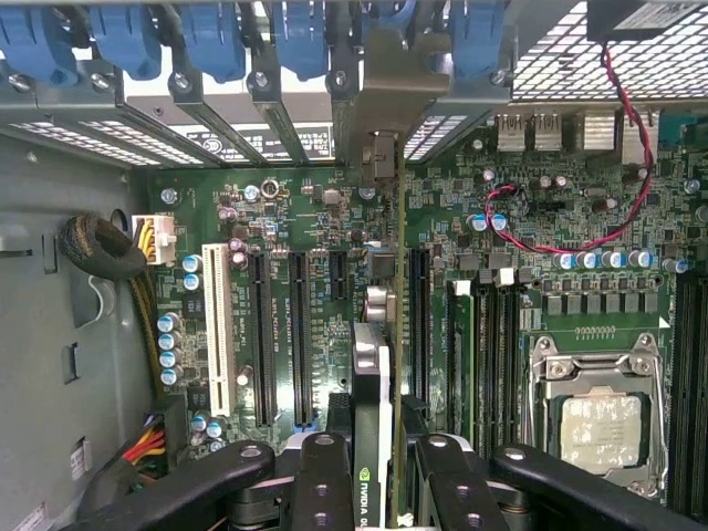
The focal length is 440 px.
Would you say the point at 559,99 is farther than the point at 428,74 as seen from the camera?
Yes

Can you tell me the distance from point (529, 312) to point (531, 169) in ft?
0.24

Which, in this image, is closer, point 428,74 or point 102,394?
point 428,74

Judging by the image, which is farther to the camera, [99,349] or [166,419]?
[166,419]

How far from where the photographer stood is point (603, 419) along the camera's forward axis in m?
0.23

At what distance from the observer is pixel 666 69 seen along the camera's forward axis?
14.9 cm

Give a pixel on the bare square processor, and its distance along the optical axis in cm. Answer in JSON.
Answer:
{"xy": [604, 427], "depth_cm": 22.9}

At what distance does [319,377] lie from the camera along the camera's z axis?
9.01 inches

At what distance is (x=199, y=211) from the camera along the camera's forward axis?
220mm

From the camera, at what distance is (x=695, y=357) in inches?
9.13

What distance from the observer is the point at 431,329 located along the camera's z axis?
0.23m

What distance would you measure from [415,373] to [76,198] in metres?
0.17

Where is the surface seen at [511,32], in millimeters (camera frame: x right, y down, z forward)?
(40, -60, 109)

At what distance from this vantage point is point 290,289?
0.732ft

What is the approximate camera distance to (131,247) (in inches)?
7.35

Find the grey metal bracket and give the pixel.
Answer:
[365,345]

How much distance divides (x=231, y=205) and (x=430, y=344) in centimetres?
12.5

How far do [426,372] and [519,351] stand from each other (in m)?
0.05

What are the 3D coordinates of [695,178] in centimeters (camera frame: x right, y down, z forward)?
(18.0, -4.8, 22.6)
